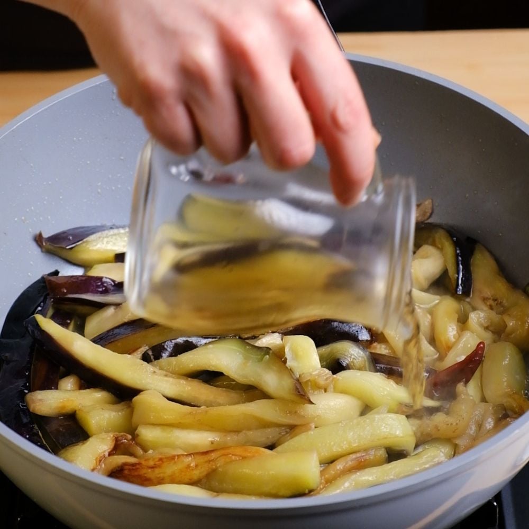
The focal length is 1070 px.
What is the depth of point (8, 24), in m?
0.597
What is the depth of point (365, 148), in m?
0.289
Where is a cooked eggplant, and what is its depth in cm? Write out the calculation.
Position in the image: (123, 368)
Endpoints: (26, 326), (261, 397)
Span in pixels = √((261 − 26)² + (397 − 326)²) = 245 px
Actual span ≈ 9.5 cm
Distance from the camera = focal length × actual span / span in pixels = 1070 × 9.5 / 245 = 41.5 cm
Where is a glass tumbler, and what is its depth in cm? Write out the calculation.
Position in the image: (262, 245)
Endpoints: (131, 236), (410, 257)
Span in pixels = √((410 − 131)² + (257 − 236)²) = 280 px
Actual span ≈ 8.5 cm
Distance from the camera = focal length × actual span / span in pixels = 1070 × 8.5 / 280 = 32.5 cm
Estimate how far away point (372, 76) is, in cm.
49.3
